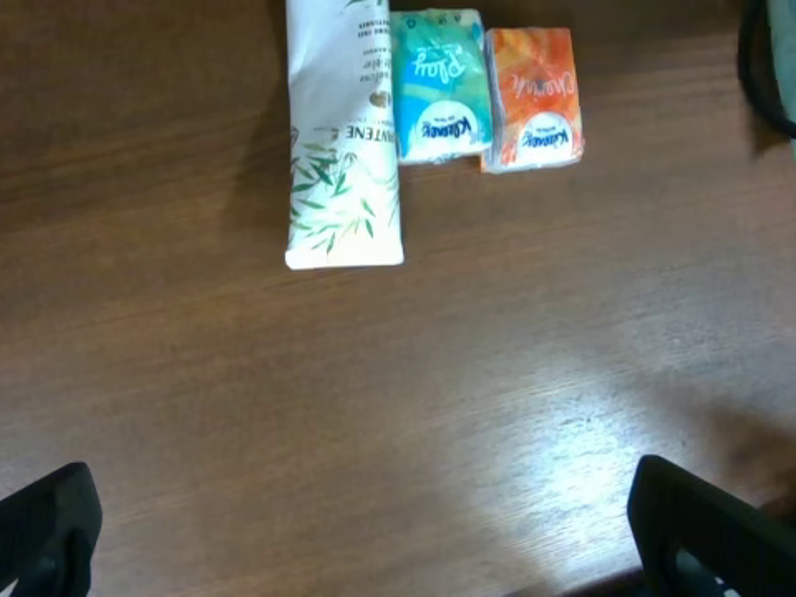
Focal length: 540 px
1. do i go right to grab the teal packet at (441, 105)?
Yes
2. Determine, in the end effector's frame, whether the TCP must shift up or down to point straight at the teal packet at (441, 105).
Up
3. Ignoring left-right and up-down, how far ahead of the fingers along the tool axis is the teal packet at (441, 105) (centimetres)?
22.5 centimetres
